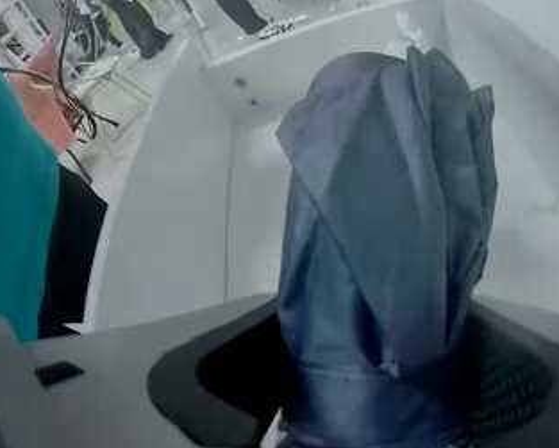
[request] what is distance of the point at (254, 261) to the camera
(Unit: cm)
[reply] 25.3 centimetres
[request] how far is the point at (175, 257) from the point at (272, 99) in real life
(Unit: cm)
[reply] 21.6 centimetres
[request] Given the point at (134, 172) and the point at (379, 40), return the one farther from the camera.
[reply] The point at (379, 40)
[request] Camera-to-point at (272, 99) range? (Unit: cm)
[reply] 31.6 centimetres
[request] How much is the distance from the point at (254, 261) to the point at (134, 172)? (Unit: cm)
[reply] 12.1 centimetres
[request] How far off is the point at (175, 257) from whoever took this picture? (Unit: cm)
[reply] 20.8 centimetres
